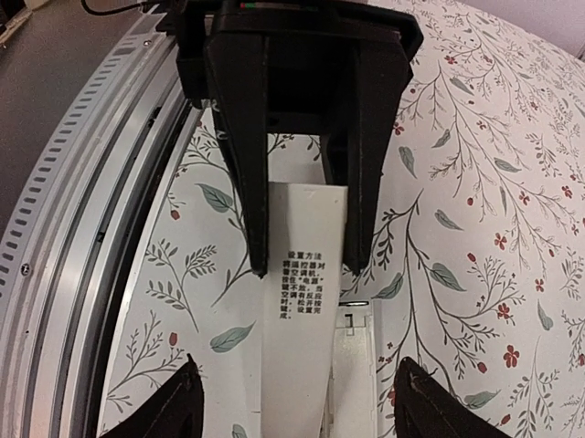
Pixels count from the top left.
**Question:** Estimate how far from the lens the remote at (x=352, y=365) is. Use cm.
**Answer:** 15.3 cm.

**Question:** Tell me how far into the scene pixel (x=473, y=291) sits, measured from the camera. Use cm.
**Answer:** 19.8 cm.

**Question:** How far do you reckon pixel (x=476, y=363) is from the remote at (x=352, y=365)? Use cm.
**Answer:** 10.1 cm.

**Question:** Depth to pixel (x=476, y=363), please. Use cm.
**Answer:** 17.5 cm.

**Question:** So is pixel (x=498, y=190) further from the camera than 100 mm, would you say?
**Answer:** Yes.

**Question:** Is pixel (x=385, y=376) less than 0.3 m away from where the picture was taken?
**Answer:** Yes.

